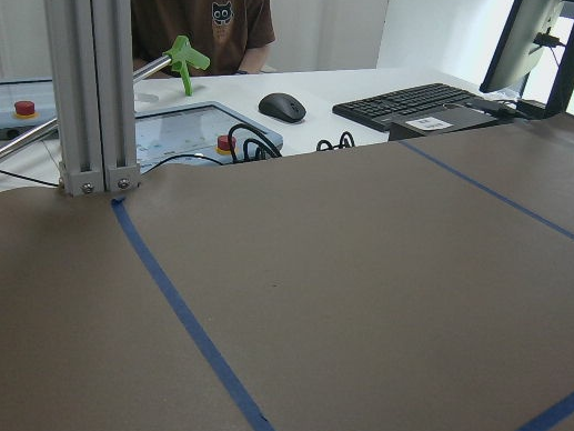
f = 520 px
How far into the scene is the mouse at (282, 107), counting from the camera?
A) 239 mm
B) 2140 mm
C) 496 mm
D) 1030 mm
D
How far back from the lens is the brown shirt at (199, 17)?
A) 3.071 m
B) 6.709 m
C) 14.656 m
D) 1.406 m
D
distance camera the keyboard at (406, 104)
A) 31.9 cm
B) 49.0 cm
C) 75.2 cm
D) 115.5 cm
D
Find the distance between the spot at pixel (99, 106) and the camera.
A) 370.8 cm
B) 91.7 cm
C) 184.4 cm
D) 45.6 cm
D
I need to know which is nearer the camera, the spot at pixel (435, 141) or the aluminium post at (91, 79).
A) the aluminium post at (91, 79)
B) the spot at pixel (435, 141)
A
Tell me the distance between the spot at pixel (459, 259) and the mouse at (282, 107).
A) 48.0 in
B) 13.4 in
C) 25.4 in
C
